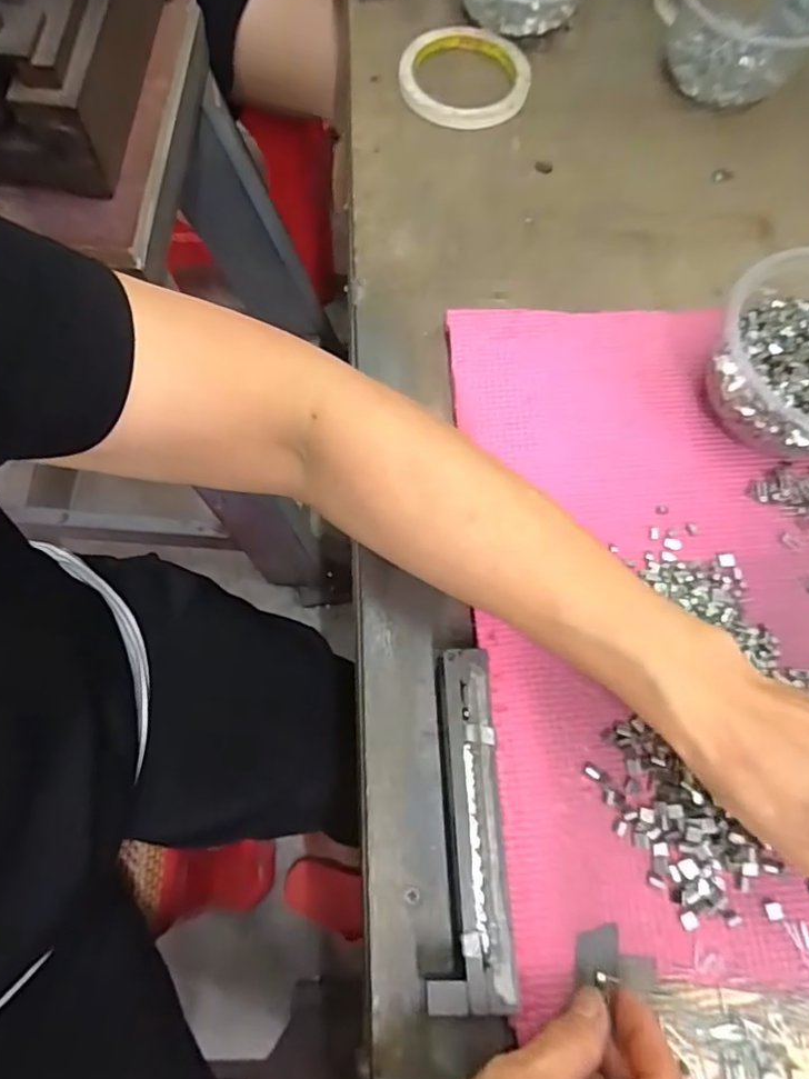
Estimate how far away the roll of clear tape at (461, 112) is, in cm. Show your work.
Edge pixels: (397, 78), (531, 78)
Real size ≈ 10.2 cm
Apparent size = 531 - 397 = 134 px
Focal length ≈ 640 px
Depth = focal length · real size / apparent size = 640 · 10.2 / 134 = 48.7 cm
